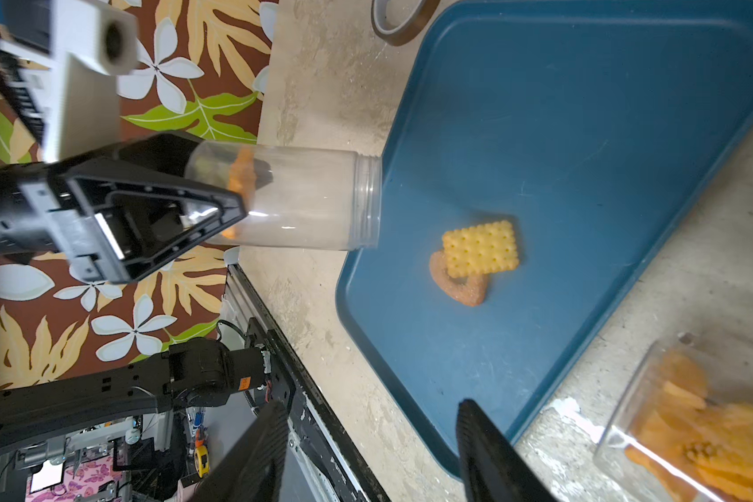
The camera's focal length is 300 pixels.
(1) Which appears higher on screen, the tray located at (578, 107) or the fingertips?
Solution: the tray located at (578, 107)
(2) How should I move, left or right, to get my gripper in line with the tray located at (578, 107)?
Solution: right
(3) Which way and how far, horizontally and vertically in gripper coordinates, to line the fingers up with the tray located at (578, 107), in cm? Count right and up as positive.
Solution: 12.8, 7.8
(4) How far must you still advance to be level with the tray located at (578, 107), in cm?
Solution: 13.9
